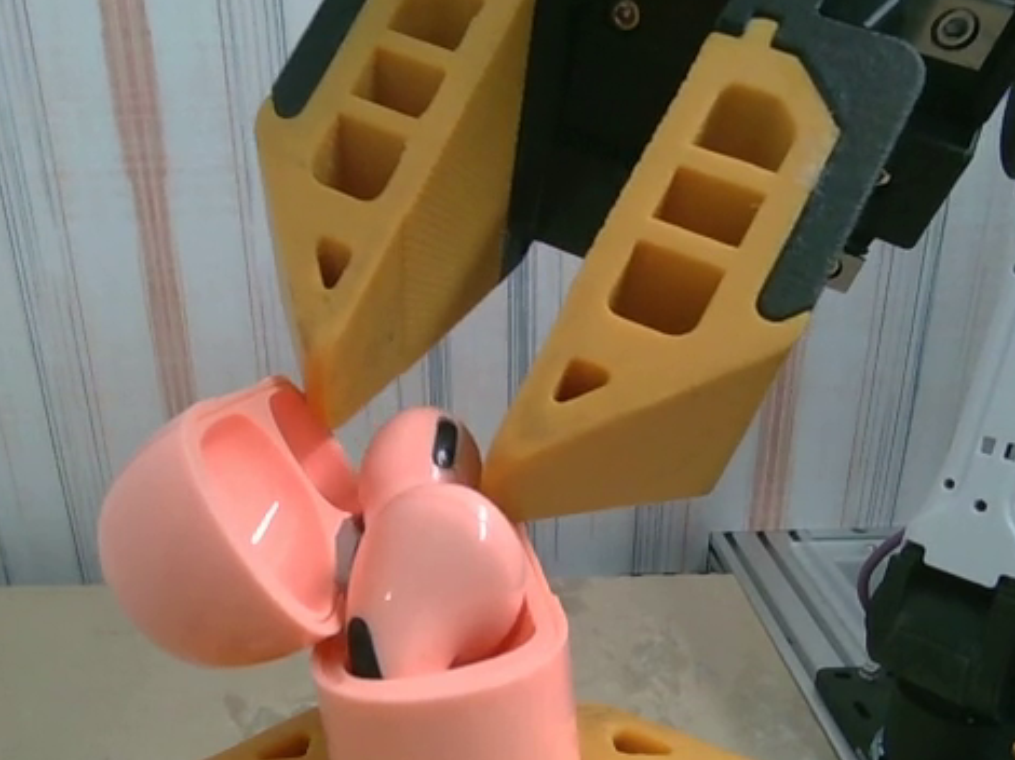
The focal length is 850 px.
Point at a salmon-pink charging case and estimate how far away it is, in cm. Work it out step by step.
Pixel: (221, 521)
Edge pixels: (176, 420), (293, 653)
Span in the image = sqrt((293 - 176)**2 + (653 - 420)**2) = 261 px
Physical span ~ 2.2 cm
Distance from the camera = focal length * physical span / span in the image = 850 * 2.2 / 261 = 7.2 cm
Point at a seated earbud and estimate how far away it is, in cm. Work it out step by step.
Pixel: (437, 579)
Edge pixels: (350, 580), (525, 580)
Span in the image = 525 - 350 = 175 px
Physical span ~ 1.4 cm
Distance from the camera = focal length * physical span / span in the image = 850 * 1.4 / 175 = 6.8 cm
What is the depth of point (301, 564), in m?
0.07
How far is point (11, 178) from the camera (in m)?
0.67
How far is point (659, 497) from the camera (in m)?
0.11
